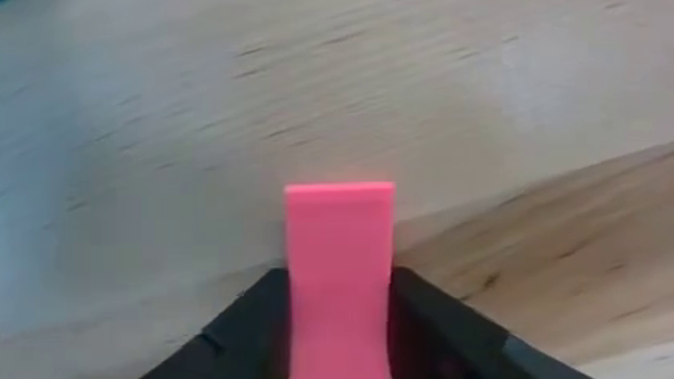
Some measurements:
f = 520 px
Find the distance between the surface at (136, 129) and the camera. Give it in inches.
3.9 inches.
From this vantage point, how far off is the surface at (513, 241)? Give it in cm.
10.8 centimeters.
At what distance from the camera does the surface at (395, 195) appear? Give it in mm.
104 millimeters.
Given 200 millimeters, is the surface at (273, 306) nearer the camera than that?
Yes.
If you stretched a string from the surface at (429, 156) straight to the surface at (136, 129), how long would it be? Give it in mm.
57 millimeters.
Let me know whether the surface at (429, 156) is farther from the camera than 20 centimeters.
No.
